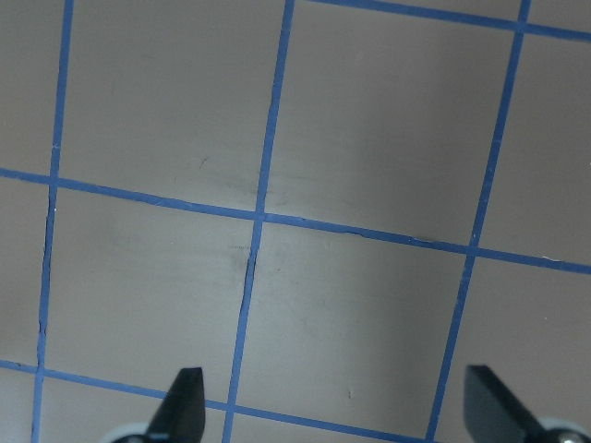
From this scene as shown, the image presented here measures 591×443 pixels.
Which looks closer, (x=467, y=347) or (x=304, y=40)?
(x=304, y=40)

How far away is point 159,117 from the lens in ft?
1.550

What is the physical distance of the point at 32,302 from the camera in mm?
512

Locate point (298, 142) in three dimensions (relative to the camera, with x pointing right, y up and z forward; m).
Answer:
(-0.001, 0.086, 0.468)

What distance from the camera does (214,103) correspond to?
1.532 feet

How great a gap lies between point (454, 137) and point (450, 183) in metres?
0.049

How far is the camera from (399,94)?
0.455 m

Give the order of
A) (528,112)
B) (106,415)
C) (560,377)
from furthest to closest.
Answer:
1. (106,415)
2. (560,377)
3. (528,112)

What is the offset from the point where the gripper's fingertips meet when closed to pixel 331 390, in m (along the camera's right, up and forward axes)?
(0.025, -0.143, 0.345)

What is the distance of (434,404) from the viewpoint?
501 mm

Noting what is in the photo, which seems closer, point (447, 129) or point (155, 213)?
point (447, 129)

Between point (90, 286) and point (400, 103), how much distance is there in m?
0.412

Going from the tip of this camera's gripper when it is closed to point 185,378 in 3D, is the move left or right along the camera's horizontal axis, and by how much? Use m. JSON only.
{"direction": "left", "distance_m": 0.048}

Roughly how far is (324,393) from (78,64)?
468 millimetres

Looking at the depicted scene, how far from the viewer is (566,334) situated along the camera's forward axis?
0.480 meters

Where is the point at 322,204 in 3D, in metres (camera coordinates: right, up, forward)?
(0.026, 0.018, 0.475)

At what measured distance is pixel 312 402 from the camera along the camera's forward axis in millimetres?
509

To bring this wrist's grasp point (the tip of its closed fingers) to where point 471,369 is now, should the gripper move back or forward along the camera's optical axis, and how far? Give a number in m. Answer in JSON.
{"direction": "back", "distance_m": 0.019}

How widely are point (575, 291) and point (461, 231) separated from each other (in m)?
0.145

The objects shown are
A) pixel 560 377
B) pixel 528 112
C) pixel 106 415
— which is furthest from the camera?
pixel 106 415

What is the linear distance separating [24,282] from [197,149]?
267 mm

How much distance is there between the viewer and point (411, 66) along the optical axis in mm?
450

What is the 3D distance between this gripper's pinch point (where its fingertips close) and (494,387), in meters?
0.058

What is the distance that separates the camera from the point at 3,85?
478 millimetres

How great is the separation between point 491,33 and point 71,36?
0.449 meters

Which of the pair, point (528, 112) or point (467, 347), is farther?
point (467, 347)

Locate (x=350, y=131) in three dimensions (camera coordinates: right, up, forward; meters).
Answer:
(0.055, 0.097, 0.463)
